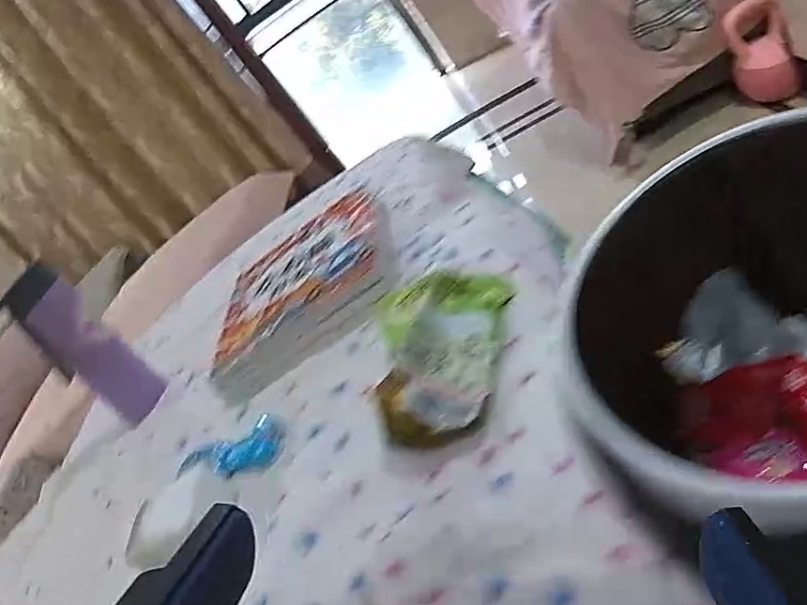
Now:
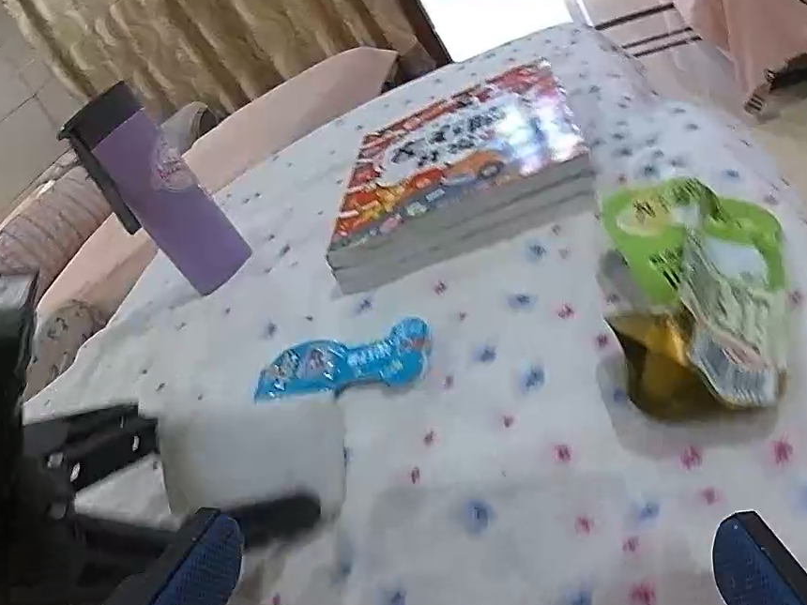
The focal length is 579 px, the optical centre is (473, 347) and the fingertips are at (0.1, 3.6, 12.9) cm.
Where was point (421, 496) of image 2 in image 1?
[276, 537]
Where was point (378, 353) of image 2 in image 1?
[248, 445]
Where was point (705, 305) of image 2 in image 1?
[422, 368]
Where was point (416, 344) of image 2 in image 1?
[271, 434]
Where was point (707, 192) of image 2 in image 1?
[444, 281]
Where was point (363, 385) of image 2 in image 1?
[242, 469]
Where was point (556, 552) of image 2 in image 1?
[351, 553]
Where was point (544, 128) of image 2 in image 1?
[356, 247]
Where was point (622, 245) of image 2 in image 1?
[388, 333]
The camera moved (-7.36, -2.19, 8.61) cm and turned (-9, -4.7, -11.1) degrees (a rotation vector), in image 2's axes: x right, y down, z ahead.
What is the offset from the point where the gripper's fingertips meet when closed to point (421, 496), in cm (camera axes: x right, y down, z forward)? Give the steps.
In image 1: (276, 537)
Lens distortion: too large to triangulate
Depth by eye ~ 21.3 cm
Right of the camera = (x - centre x) * depth / focal length = (421 - 473) * 21.3 / 579 = -1.9 cm
Down from the camera = (y - centre y) * depth / focal length = (496 - 347) * 21.3 / 579 = 5.5 cm
From the fingertips = (right, down, depth) - fingertips = (-1.9, 5.5, 21.3) - (0.1, 3.6, 12.9) = (-2.0, 1.9, 8.4) cm
Between the fingers? no
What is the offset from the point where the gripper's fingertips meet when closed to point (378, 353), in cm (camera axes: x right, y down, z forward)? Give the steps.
In image 1: (248, 445)
Lens distortion: too large to triangulate
Depth by eye ~ 27.1 cm
Right of the camera = (x - centre x) * depth / focal length = (378 - 473) * 27.1 / 579 = -4.4 cm
Down from the camera = (y - centre y) * depth / focal length = (353 - 347) * 27.1 / 579 = 0.3 cm
From the fingertips = (right, down, depth) - fingertips = (-4.4, 0.3, 27.1) - (0.1, 3.6, 12.9) = (-4.5, -3.3, 14.2) cm
Between the fingers? no
